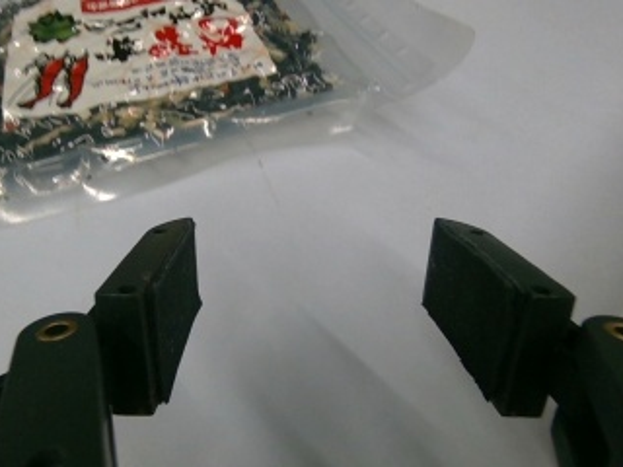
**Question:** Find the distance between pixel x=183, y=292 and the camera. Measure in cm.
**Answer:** 8.5 cm

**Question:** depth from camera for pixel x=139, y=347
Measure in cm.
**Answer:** 6.6 cm

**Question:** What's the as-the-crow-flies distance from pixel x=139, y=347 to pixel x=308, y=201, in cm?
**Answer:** 11.0 cm

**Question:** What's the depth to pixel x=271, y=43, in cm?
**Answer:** 21.0 cm

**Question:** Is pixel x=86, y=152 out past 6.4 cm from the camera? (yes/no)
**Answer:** yes

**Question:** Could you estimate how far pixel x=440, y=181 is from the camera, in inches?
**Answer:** 7.0 in

